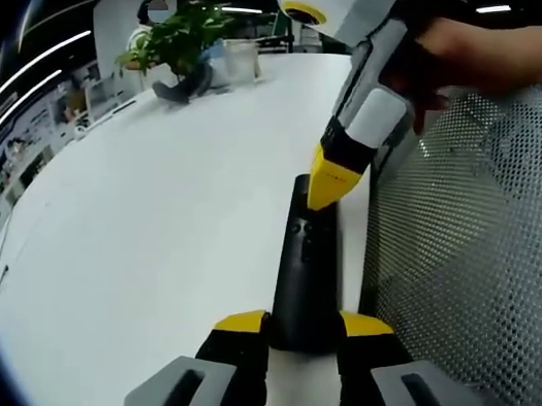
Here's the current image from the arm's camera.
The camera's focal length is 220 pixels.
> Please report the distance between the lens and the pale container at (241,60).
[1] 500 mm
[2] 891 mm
1
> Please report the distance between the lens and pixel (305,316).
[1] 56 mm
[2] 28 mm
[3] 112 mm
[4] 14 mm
3
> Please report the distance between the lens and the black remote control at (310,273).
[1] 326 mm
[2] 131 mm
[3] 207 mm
2
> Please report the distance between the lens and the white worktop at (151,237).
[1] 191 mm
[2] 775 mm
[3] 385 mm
1
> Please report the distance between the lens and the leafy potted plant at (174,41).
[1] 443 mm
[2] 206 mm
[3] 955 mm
1
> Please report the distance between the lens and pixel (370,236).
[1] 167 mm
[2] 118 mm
1
